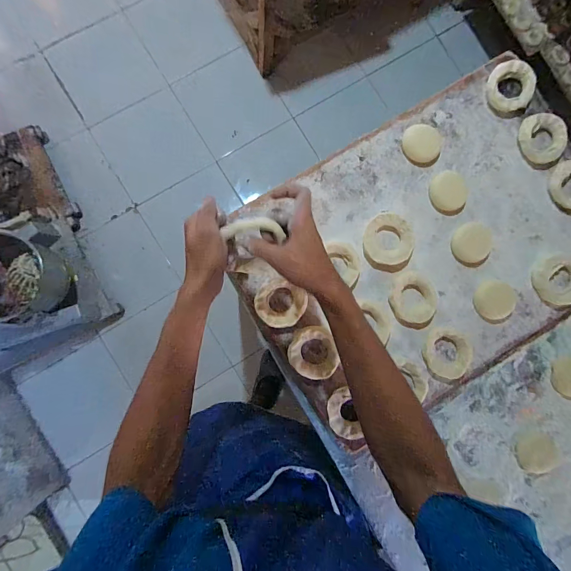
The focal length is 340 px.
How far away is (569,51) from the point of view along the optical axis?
1368 millimetres

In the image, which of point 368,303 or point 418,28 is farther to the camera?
point 418,28

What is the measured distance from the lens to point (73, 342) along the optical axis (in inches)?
53.40

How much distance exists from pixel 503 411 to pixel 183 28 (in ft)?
6.170

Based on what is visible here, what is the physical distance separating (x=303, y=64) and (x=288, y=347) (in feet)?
4.888

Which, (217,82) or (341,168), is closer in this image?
(341,168)

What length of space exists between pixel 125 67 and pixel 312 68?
32.42 inches

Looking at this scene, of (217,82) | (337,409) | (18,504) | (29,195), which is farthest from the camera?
(217,82)

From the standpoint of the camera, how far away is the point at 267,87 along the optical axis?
1535 millimetres

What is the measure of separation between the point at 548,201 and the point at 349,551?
625mm

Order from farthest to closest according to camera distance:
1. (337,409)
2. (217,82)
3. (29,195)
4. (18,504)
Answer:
(217,82), (29,195), (18,504), (337,409)

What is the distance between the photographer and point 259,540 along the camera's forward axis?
17.20 inches

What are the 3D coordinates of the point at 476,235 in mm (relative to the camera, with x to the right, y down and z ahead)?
(311, -81, 552)

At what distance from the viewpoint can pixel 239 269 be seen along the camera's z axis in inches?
18.39

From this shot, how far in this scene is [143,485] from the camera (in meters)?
0.363

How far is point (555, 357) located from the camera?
1.935 ft

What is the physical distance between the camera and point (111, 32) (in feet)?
4.936

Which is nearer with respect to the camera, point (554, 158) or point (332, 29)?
point (554, 158)

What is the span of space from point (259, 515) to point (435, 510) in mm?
227

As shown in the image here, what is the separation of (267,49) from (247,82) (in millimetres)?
161

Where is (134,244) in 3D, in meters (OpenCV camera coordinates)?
(-0.621, -0.170, 1.394)

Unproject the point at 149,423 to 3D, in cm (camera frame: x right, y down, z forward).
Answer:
(-15.3, 15.5, 38.2)

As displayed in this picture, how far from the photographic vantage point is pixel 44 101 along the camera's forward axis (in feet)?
4.696
